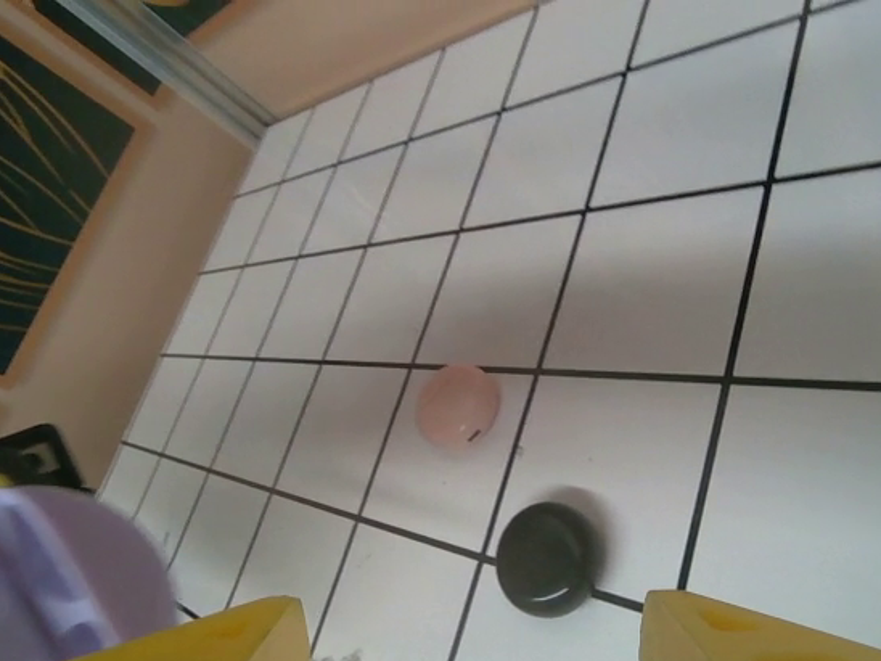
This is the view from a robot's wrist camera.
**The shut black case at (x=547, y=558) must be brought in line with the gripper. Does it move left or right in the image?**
left

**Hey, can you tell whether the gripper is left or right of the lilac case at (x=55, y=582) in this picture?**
right

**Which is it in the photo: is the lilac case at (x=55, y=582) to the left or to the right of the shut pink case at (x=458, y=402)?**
left

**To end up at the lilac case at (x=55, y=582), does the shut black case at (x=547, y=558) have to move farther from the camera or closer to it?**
closer

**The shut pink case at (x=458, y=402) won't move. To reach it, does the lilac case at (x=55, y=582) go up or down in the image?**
up

